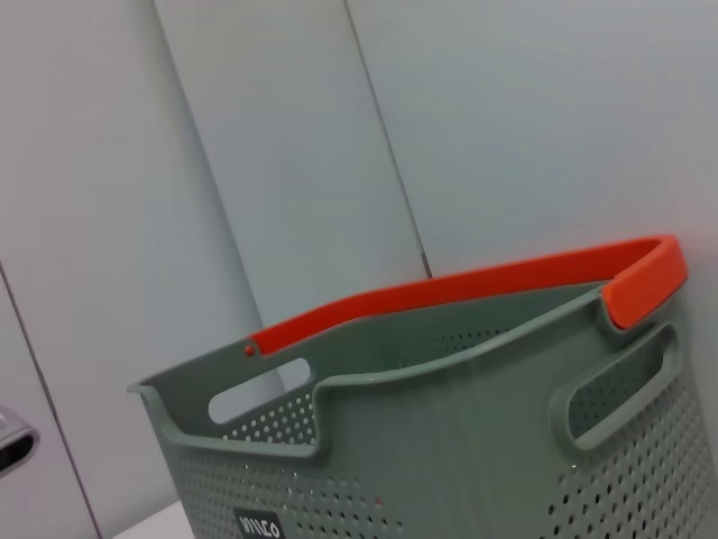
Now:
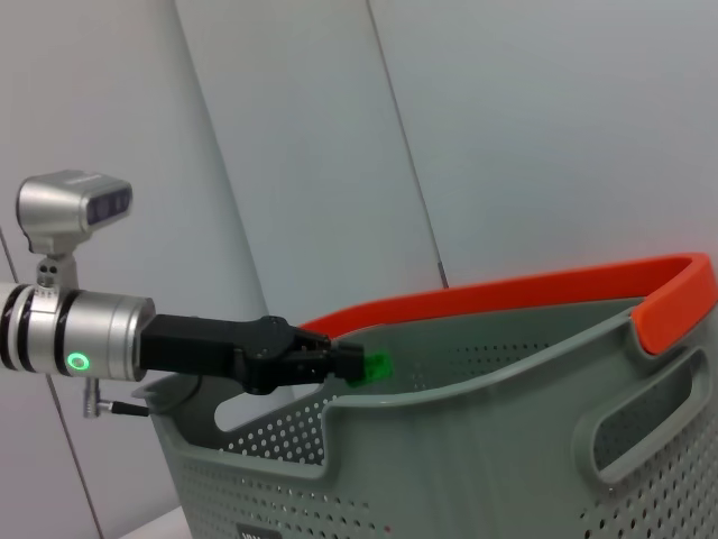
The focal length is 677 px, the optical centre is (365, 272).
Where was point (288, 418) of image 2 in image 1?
[281, 409]
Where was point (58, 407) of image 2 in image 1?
[52, 408]
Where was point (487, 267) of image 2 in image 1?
[468, 256]
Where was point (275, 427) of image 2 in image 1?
[268, 418]
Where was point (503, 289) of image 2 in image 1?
[484, 276]
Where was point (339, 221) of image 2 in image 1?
[324, 217]
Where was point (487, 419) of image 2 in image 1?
[468, 391]
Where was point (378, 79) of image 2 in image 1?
[358, 76]
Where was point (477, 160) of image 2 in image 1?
[455, 152]
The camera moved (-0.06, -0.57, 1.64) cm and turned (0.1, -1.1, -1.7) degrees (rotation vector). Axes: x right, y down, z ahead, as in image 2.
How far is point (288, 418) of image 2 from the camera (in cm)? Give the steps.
In image 1: (281, 409)
Lens distortion: small
Without the rotation = (281, 409) rotated by (-0.1, 1.1, 1.7) degrees = (290, 408)
Shift in y = 408 - 418 = -10 px
Pixels from centre = 408 - 272 = 136 px
Depth = (focal length * move down - pixels from centre * move ahead) / shift = (677 * (-0.57) - 136 * 1.64) / (-10) = (-385.89 - 223.04) / (-10) = -608.93 / (-10) = 60.9 cm
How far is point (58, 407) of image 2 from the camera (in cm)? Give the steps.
In image 1: (52, 408)
Lens distortion: small
Without the rotation = (52, 408) rotated by (-0.1, 1.1, 1.7) degrees = (64, 399)
Shift in y = 399 - 407 = -8 px, too small to triangulate
Depth: about 80.0 cm
